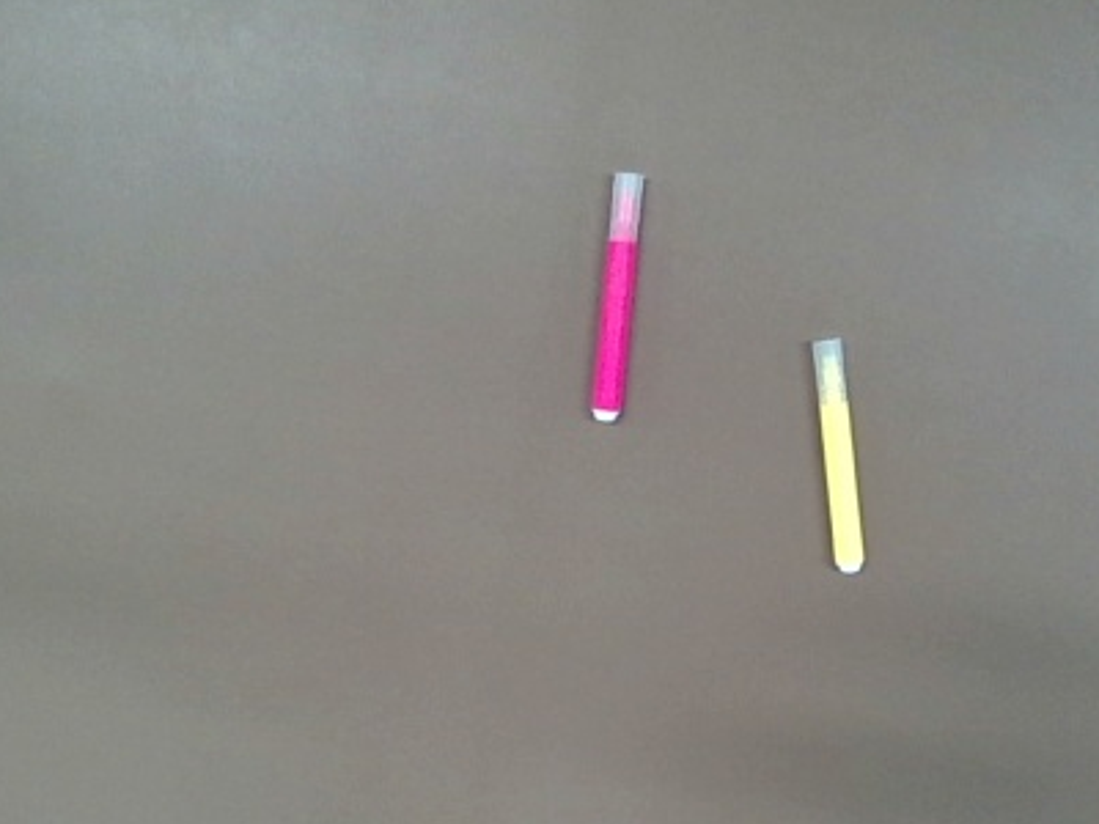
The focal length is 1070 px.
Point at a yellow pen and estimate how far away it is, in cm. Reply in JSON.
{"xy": [839, 457], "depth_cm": 59.1}
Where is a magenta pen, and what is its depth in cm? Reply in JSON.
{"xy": [614, 298], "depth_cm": 57.9}
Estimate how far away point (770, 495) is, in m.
0.61
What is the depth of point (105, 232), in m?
0.60
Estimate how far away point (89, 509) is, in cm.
63.8
